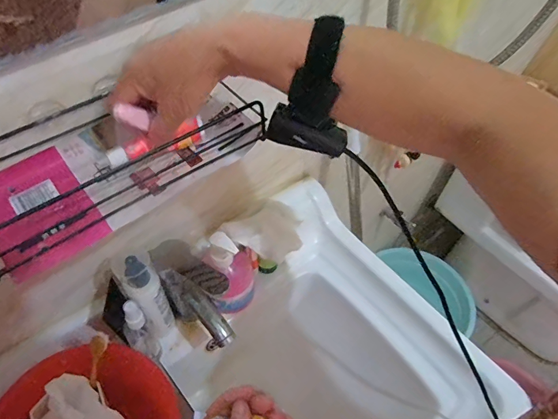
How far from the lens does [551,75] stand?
122.2 cm

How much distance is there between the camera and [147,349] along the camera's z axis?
54.2 centimetres

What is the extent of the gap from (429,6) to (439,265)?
0.937m

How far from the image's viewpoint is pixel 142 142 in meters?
0.347

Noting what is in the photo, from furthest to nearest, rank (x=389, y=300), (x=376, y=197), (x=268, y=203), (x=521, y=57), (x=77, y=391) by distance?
(x=521, y=57), (x=376, y=197), (x=389, y=300), (x=268, y=203), (x=77, y=391)

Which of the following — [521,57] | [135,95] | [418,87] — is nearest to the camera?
[418,87]

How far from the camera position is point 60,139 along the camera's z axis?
35.9cm

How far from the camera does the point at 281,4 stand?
42.8cm

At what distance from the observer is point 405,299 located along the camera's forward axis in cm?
61.2

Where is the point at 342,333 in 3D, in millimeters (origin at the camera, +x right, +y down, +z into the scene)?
(105, 210, 643)

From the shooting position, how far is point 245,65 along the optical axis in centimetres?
29.6

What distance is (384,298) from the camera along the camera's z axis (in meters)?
0.623

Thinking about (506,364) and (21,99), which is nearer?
(21,99)

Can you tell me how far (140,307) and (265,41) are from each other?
35.2 centimetres

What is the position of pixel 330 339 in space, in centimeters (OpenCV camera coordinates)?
(8.7, 22.2, 65.1)

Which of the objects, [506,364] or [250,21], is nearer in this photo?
[250,21]

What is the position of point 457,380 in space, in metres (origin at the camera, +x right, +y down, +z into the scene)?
(0.251, 0.242, 0.547)

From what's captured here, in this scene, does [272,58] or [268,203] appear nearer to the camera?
[272,58]

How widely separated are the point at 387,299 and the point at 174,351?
1.127 feet

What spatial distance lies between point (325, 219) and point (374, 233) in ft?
1.750

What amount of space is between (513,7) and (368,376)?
936 millimetres

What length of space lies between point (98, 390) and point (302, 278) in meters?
0.363

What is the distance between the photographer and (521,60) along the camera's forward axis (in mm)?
1212
